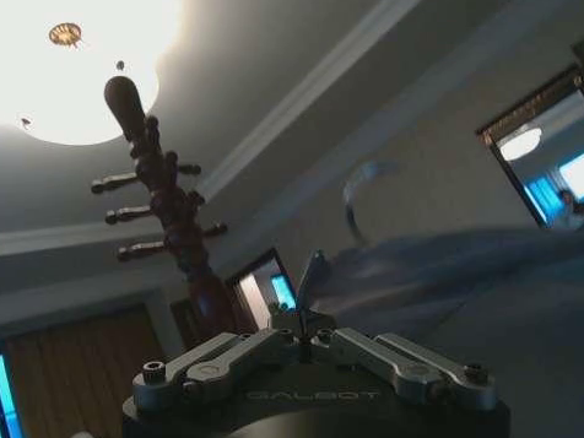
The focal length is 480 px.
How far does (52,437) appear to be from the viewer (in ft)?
14.46

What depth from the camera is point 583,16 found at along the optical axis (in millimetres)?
3096

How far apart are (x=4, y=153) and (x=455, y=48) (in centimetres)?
309.1

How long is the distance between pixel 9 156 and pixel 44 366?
9.560 ft

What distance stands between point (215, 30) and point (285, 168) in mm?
1923

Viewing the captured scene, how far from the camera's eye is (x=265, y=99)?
10.793 feet

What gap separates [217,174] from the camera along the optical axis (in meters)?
3.98

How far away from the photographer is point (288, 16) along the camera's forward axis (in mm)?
2584

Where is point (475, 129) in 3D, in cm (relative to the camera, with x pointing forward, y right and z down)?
(360.7, 136.4, -66.9)

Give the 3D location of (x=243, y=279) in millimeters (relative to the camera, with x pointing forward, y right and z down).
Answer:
(5516, -561, 691)

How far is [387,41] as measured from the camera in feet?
9.93

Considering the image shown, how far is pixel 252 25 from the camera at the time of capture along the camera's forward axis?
8.233 ft

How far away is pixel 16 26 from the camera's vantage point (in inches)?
73.25

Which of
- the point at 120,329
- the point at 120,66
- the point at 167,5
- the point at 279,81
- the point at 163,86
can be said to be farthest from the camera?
the point at 120,329

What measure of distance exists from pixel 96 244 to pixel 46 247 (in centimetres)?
44.2

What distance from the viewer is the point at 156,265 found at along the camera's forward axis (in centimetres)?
521.2

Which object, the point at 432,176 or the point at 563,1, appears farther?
the point at 432,176

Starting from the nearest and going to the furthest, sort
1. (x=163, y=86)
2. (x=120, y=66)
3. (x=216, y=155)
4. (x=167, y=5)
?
1. (x=120, y=66)
2. (x=167, y=5)
3. (x=163, y=86)
4. (x=216, y=155)

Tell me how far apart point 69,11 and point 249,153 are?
76.44 inches

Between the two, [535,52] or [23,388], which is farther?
[23,388]

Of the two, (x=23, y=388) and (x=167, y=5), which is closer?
(x=167, y=5)

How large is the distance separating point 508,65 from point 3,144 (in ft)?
10.78

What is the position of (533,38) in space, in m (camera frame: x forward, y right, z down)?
(3.296, 1.646, -1.235)
